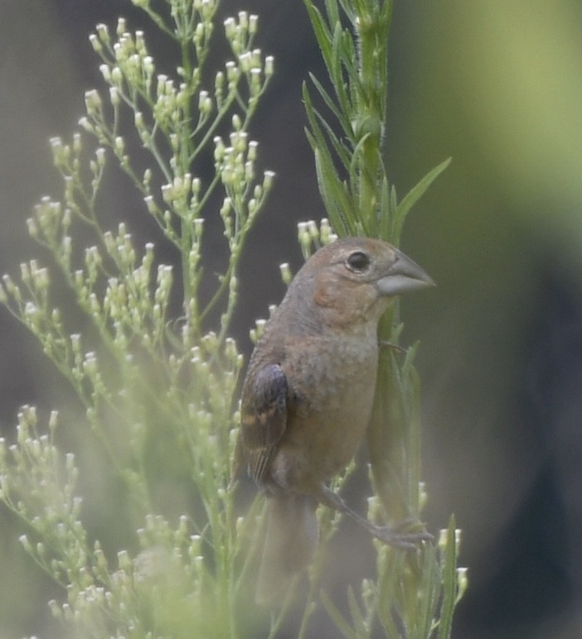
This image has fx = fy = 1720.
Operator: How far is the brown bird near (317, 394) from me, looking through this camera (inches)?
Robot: 25.6 inches.
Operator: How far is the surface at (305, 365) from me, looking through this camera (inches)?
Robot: 25.7 inches.
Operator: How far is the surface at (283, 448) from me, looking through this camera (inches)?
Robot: 26.2 inches.
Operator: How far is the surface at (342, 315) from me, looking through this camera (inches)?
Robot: 25.0 inches.
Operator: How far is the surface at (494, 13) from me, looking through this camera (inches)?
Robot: 32.3 inches.
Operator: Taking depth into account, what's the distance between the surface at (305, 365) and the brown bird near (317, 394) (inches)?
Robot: 0.5 inches.
